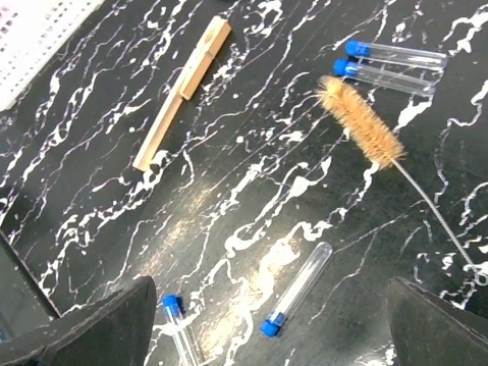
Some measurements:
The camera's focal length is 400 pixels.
Compared with the brush at (338, 97), the jaws are further to the left in the image.
The gripper lines up with the blue-capped test tube at (309, 272) by moving to the right.
The brush at (338, 97) is the target; the vertical direction the blue-capped test tube at (309, 272) needs to travel in the image is up.
